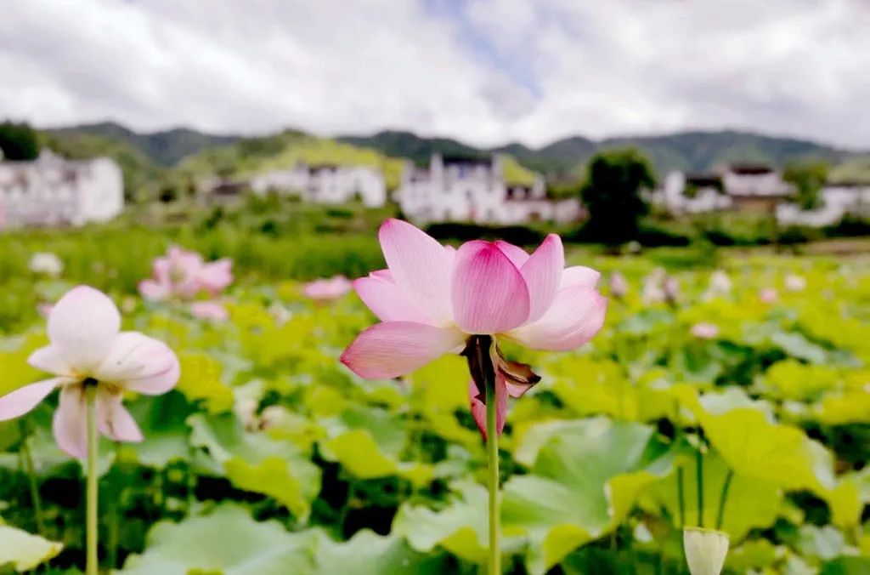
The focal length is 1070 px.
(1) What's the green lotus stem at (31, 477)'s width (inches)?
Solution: About 0.4 in, judging by the image.
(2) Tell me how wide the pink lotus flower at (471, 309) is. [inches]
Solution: 7.5 in
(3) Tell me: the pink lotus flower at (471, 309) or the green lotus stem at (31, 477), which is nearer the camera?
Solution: The pink lotus flower is in front.
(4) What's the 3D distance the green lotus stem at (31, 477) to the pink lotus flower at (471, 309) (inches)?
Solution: Estimated: 28.0 in.
